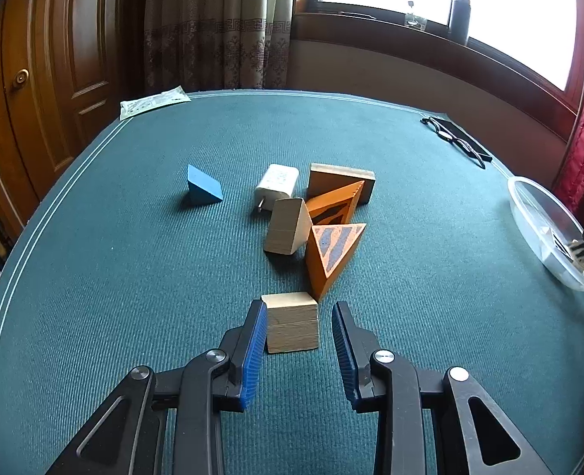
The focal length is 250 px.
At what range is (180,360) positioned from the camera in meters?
0.122

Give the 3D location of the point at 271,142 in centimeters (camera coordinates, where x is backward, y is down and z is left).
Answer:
(-30.4, -11.9, 2.6)

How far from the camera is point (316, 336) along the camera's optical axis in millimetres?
136

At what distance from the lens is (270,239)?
0.180 metres

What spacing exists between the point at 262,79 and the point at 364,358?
93.9 centimetres

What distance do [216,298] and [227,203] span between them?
9.4cm

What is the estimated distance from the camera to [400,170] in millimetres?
288

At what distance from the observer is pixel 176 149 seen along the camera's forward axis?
0.283 metres

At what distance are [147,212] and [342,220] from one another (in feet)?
0.549

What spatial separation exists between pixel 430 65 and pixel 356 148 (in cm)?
58.6

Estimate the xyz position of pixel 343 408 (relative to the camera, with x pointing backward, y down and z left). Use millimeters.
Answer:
(-112, 91, -27)

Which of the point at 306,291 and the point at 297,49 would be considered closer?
the point at 306,291

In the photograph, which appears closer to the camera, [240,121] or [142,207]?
[142,207]

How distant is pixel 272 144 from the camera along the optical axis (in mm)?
300

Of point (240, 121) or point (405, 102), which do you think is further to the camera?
point (405, 102)

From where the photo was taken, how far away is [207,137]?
0.306 meters

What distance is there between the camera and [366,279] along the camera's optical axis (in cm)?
17.3

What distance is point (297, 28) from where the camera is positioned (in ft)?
2.242

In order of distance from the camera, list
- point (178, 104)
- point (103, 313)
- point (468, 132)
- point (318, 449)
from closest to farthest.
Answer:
point (318, 449) → point (103, 313) → point (178, 104) → point (468, 132)

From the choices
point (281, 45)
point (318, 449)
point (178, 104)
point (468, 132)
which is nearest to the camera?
point (318, 449)

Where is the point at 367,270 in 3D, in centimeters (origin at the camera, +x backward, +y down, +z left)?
(-17.8, 2.4, -5.4)

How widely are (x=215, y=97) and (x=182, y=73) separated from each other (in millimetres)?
550

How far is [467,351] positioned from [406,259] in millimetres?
88
